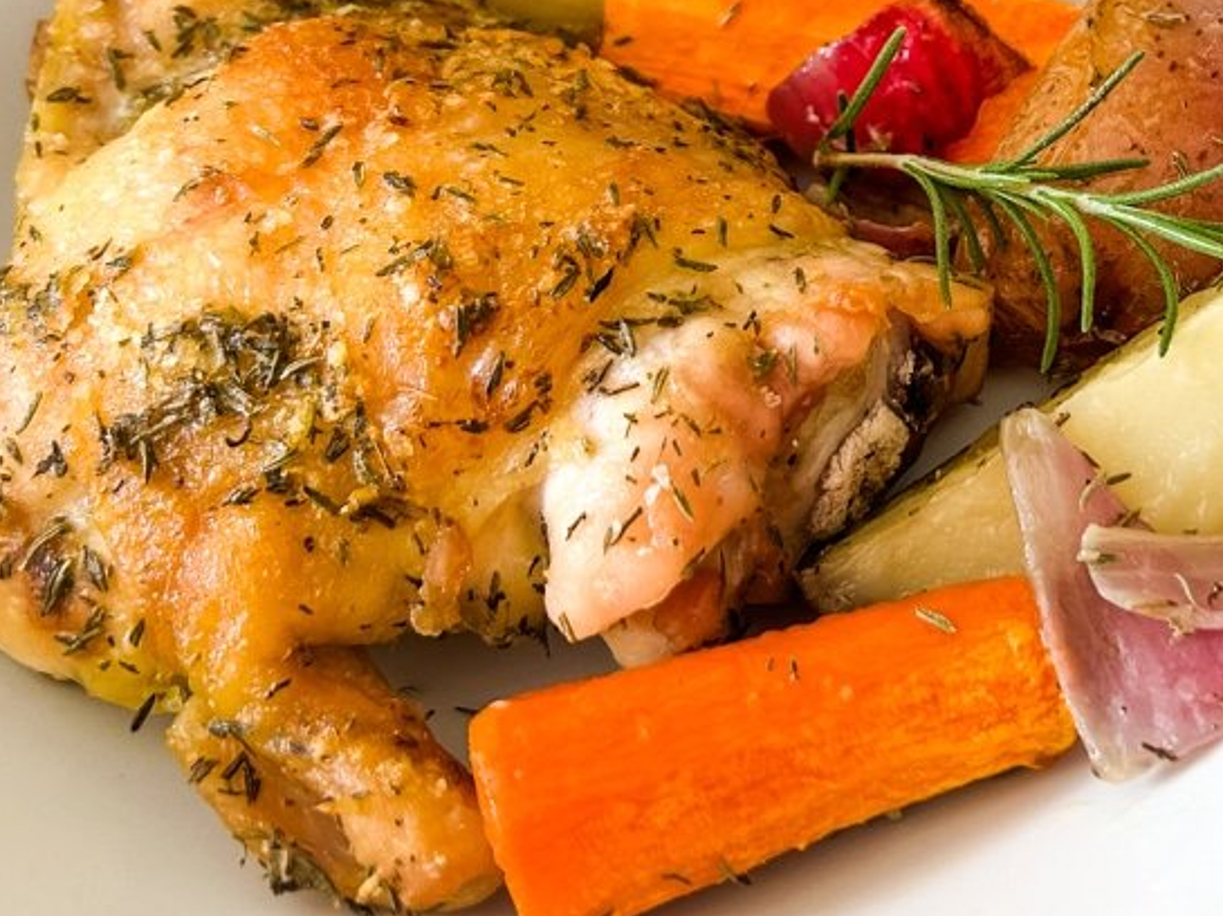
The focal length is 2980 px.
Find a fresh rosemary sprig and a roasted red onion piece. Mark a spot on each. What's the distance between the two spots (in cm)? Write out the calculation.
Fresh rosemary sprig: at (1044, 200), depth ≈ 31.6 cm
Roasted red onion piece: at (1109, 640), depth ≈ 29.1 cm
Offset across the image ≈ 4.2 cm
Depth offset = 31.6 − 29.1 = 2.5 cm
Straight-line distance = √(offset across the image² + depth offset²) = √(4.2² + 2.5²) = 4.9 cm
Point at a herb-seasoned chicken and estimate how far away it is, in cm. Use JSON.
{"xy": [389, 371], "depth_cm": 29.5}
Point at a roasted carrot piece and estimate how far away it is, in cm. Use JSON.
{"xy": [757, 750], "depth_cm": 28.5}
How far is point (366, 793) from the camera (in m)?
0.280
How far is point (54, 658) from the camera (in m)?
0.293
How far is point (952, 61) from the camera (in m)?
0.345
